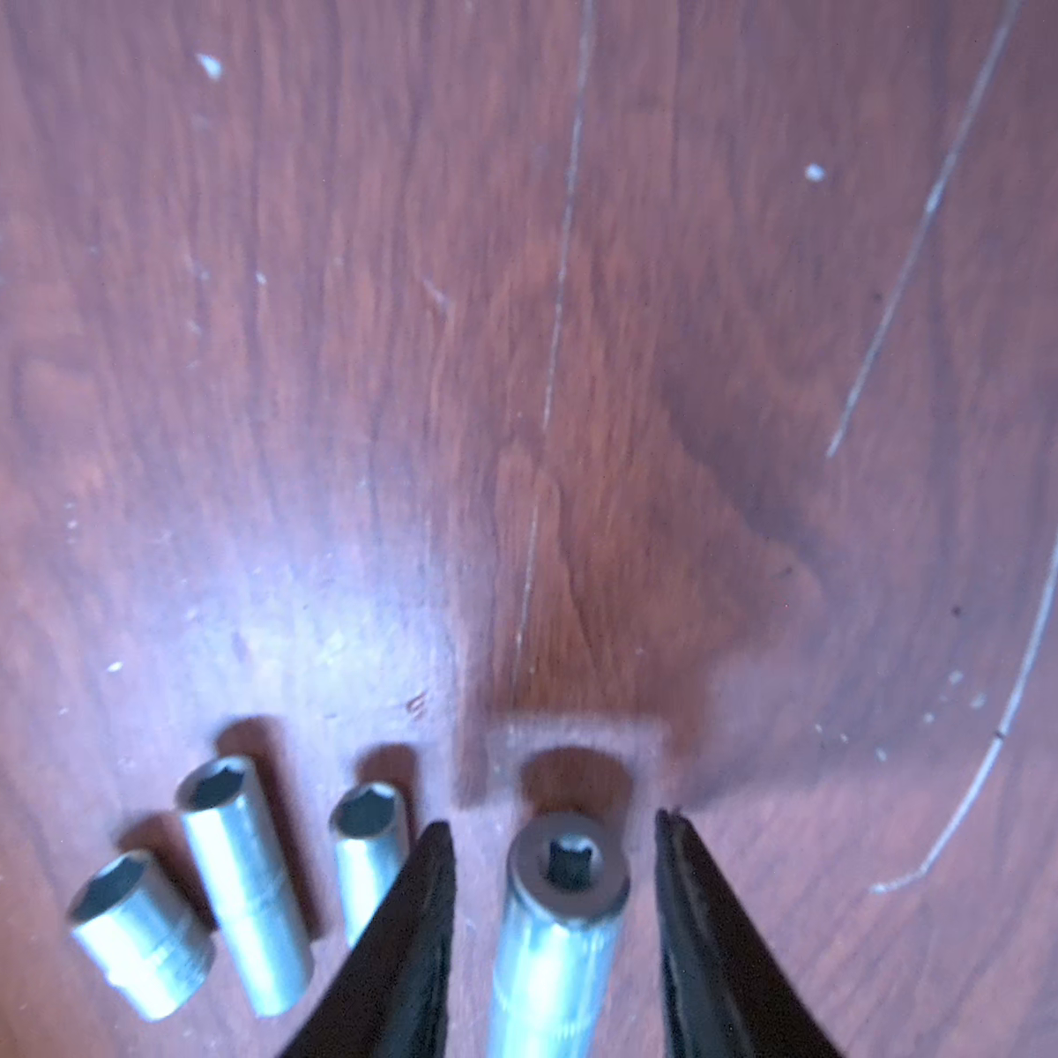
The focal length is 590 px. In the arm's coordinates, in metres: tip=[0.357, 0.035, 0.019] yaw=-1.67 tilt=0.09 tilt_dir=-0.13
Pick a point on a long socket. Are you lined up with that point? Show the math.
Long socket: pixel (218, 799)
Where the gripper would land: (570, 859)
Gap right in the image ≈ -0.054 m
Gap up in the image ≈ 0.011 m
Image right, in the arm's axes = (cos(yaw), sin(yaw)) = (cos(-1.67), sin(-1.67)) = (-0.099, -0.995)
Image up, in the arm's axes = (-sin(yaw), cos(yaw)) = (0.995, -0.099)
Move = gap right · image right + gap up · image up = -0.054 · (-0.099, -0.995) + 0.011 · (0.995, -0.099) = (0.016, 0.053) m
Target = tip + move = (0.357, 0.035) + (0.016, 0.053) = (0.373, 0.088) m
Length of the move = √(0.016² + 0.053²) = 0.055 m
Lined up (within 0.02 m)? 0.055 ≥ 0.02, so no
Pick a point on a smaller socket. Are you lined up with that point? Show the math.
Smaller socket: pixel (136, 927)
Where the gripper would land: (570, 859)
Gap right in the image ≈ -0.073 m
Gap up in the image ≈ -0.014 m
Image right, in the arm's axes = (cos(yaw), sin(yaw)) = (cos(-1.67), sin(-1.67)) = (-0.099, -0.995)
Image up, in the arm's axes = (-sin(yaw), cos(yaw)) = (0.995, -0.099)
Move = gap right · image right + gap up · image up = -0.073 · (-0.099, -0.995) + (-0.014) · (0.995, -0.099) = (-0.007, 0.074) m
Target = tip + move = (0.357, 0.035) + (-0.007, 0.074) = (0.350, 0.109) m
Length of the move = √((-0.007)² + 0.074²) = 0.074 m
Lined up (within 0.02 m)? 0.074 ≥ 0.02, so no
